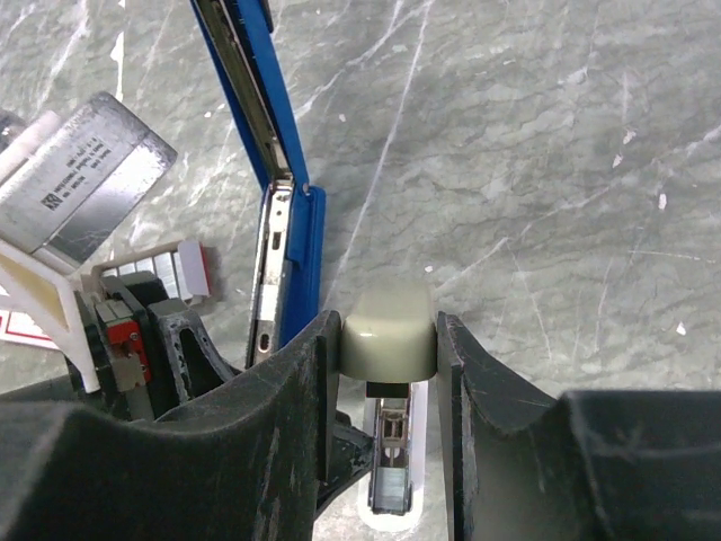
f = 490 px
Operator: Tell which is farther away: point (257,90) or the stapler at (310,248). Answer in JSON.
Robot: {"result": "stapler at (310,248)"}
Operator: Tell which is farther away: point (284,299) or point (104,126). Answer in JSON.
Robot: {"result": "point (284,299)"}
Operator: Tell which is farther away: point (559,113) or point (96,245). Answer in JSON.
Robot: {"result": "point (559,113)"}
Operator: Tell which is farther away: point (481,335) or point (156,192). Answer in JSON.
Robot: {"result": "point (156,192)"}
